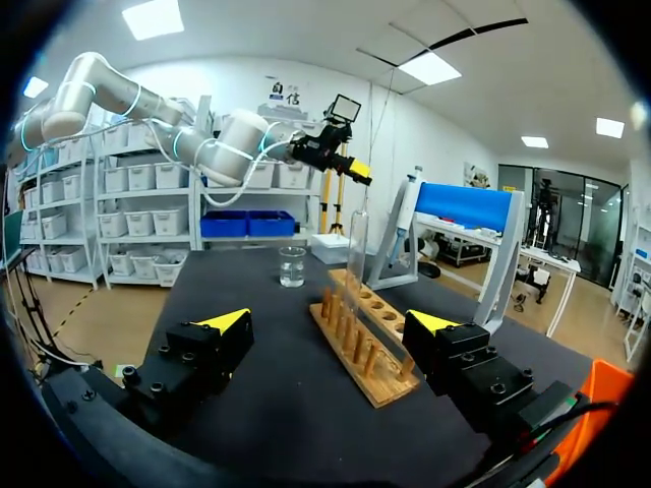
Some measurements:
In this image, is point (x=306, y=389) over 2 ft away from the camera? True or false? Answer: false
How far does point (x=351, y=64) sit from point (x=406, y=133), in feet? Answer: about 4.5 ft
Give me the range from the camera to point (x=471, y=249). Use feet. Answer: about 9.8 ft
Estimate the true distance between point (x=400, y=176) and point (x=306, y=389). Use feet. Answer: about 10.4 ft
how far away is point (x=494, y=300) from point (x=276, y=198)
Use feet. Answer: about 7.8 ft
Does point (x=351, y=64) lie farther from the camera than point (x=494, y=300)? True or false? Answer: true
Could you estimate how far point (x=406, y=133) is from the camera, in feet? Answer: about 9.5 ft
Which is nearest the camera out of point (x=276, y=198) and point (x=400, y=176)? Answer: point (x=276, y=198)
